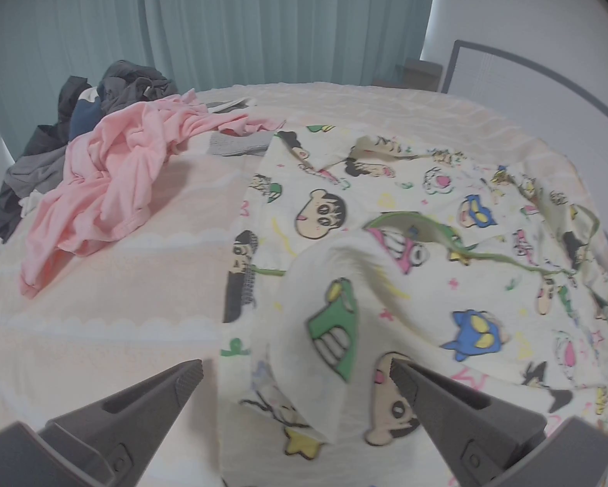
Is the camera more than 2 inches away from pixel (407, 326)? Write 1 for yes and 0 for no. 1
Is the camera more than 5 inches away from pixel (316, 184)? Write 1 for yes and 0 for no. 1
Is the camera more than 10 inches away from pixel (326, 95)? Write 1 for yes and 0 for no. 1
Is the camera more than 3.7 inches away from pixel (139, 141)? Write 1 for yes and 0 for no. 1
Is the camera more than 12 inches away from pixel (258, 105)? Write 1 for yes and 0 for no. 1
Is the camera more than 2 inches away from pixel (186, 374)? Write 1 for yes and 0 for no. 1
